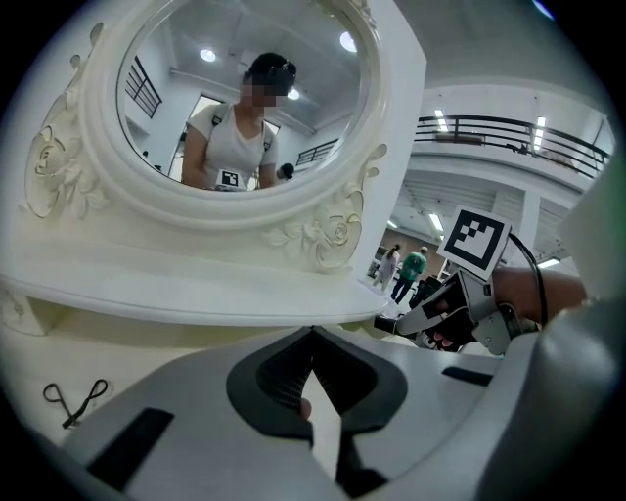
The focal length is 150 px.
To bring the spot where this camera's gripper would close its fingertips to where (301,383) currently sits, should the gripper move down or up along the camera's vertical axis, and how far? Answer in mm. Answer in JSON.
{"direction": "down", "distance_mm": 35}

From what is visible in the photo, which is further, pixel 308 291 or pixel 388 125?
pixel 388 125

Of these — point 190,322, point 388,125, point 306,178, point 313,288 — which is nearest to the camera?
point 190,322

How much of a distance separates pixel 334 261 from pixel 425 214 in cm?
445.5

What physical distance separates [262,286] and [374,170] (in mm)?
314

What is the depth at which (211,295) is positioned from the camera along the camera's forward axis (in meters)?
0.133

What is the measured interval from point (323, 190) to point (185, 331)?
30.3cm

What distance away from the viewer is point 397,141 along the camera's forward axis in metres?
0.341

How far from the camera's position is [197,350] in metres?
0.141

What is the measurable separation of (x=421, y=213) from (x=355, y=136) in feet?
14.604

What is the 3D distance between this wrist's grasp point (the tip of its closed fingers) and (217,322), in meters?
0.093

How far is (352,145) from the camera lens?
23.4cm

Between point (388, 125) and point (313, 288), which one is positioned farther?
point (388, 125)

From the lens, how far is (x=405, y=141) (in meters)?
0.370

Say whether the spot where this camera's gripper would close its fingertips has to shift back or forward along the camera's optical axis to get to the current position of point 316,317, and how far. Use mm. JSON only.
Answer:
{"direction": "forward", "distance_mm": 60}

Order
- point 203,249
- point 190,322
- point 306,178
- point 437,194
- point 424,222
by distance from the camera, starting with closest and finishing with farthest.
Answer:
point 190,322, point 203,249, point 306,178, point 437,194, point 424,222

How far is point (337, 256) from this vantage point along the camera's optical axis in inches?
12.73

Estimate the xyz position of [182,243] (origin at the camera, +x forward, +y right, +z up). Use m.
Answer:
(0.163, -0.176, 0.013)

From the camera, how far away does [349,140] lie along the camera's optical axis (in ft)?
0.770

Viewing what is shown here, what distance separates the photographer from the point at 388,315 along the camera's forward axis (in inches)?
12.63

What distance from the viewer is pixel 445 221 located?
311.7 cm

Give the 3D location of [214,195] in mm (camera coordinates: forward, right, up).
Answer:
(161, -123, 73)

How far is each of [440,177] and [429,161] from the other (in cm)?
30.1

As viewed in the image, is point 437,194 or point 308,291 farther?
point 437,194

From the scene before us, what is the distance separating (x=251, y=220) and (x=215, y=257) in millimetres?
78

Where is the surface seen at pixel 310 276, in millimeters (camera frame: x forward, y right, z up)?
(292, -3, -47)

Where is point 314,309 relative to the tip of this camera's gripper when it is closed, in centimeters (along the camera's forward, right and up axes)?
(7.1, -0.5, -1.9)
